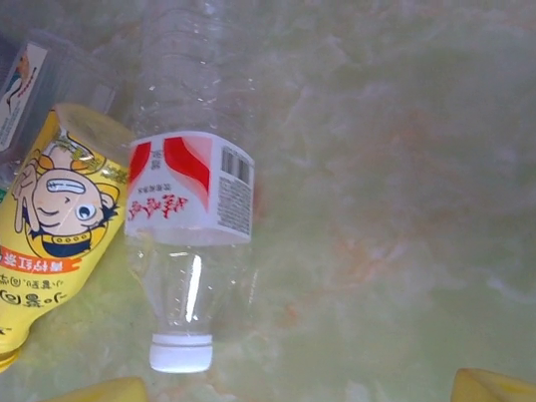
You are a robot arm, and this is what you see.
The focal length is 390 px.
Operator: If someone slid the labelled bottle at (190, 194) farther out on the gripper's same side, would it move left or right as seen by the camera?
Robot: left
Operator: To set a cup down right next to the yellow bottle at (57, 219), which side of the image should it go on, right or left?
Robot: left
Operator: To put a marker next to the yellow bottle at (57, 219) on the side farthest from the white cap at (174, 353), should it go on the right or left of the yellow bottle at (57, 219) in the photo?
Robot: left
